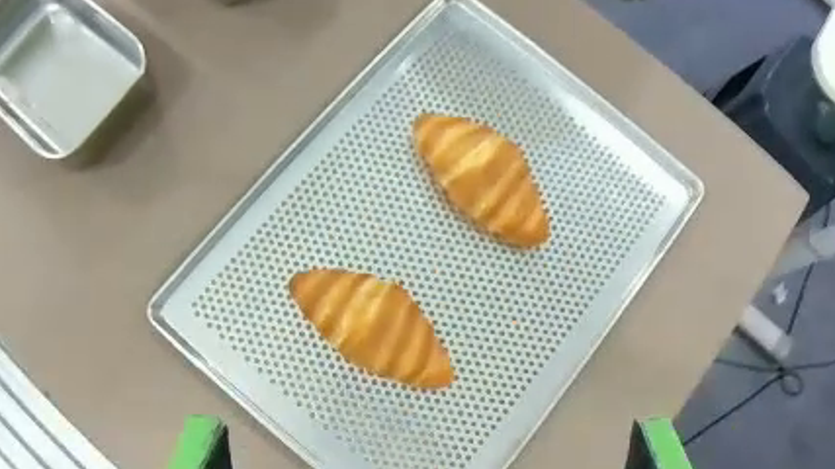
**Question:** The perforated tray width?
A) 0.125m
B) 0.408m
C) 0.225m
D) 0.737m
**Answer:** B

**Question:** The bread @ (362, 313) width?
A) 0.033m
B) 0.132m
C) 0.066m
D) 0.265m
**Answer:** C

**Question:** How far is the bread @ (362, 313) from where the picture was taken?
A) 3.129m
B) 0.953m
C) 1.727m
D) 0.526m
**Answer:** D

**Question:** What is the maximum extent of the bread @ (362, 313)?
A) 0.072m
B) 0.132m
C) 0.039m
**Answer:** B

